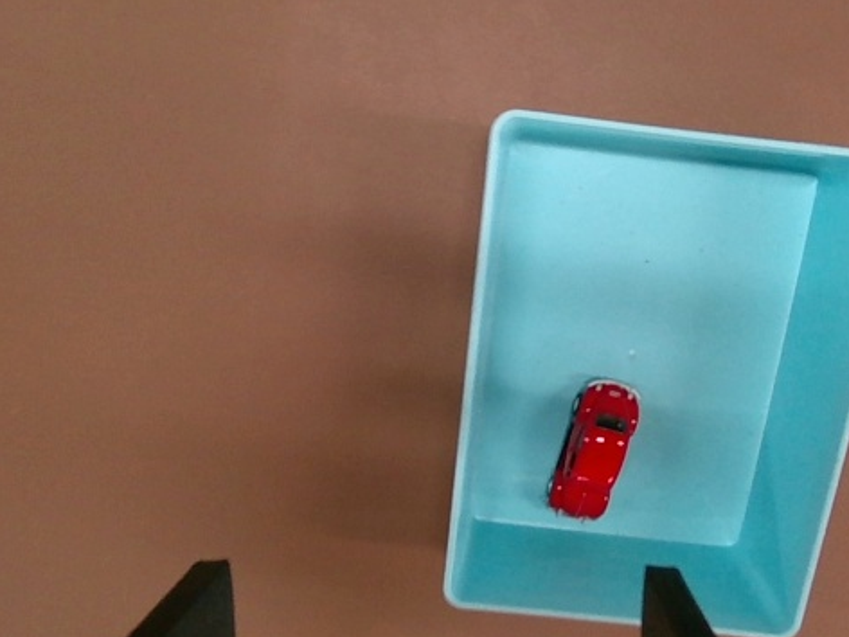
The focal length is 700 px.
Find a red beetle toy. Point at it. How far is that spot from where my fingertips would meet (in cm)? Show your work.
Where the fingertips would meet: pixel (444, 583), depth ≈ 16.4 cm
Red beetle toy: pixel (594, 445), depth ≈ 48.2 cm
Ahead = object depth - fingertip depth = 48.2 - 16.4 = 31.8 cm
Right of the fingertips ≈ 8.3 cm
Down from the fingertips ≈ 2.0 cm
Total distance = √(ahead² + right² + down²) = √(31.8² + 8.3² + 2.0²) = 32.9 cm
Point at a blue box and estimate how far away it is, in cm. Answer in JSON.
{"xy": [833, 400], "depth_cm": 43.9}
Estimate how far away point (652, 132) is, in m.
0.385
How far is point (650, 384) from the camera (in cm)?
52.3
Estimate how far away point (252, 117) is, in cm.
48.2
